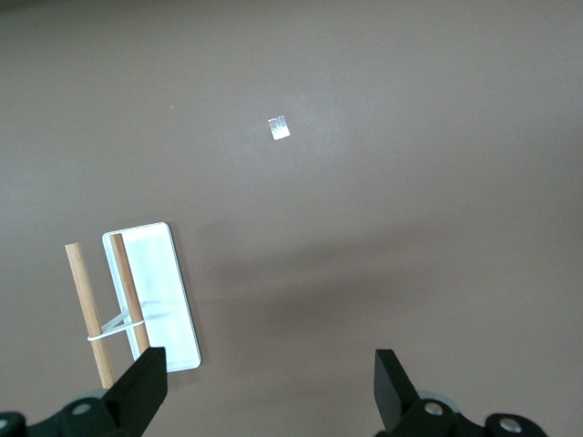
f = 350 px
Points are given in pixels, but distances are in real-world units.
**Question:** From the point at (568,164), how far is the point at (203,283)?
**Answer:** About 56.5 centimetres

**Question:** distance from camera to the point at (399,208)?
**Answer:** About 52.0 centimetres

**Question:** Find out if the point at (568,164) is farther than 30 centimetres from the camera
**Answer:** Yes

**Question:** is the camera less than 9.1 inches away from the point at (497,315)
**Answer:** No

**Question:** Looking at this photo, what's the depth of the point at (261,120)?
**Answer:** About 51.2 centimetres

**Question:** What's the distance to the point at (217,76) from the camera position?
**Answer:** About 50.7 centimetres

